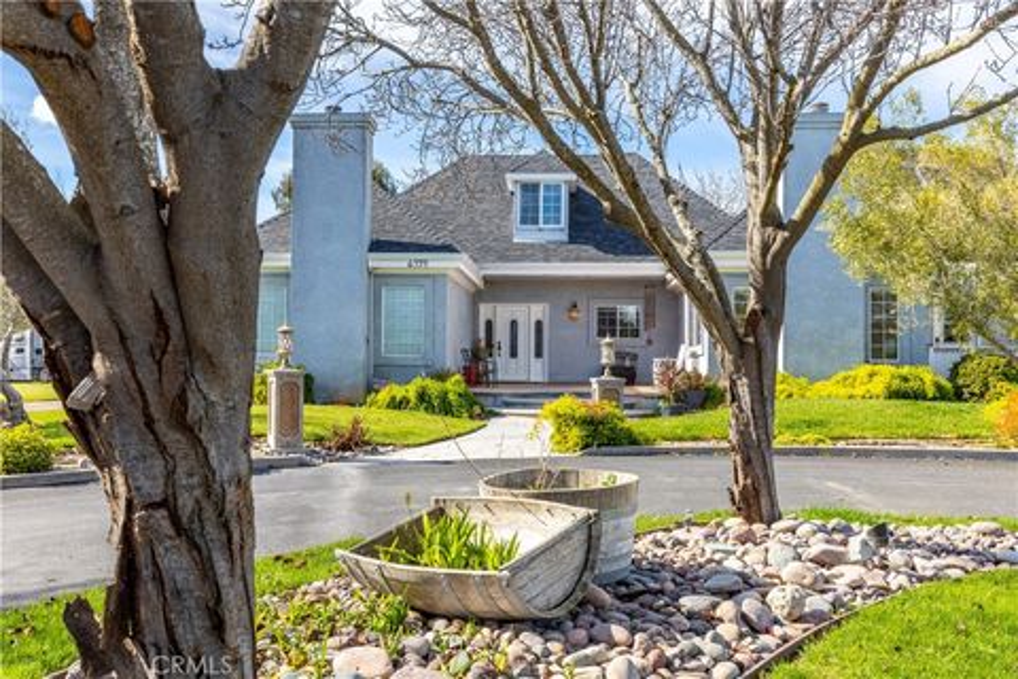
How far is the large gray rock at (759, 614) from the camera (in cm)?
474.2
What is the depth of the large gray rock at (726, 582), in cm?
519.5
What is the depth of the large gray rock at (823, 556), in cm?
576.2
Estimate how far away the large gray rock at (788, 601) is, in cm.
485.9
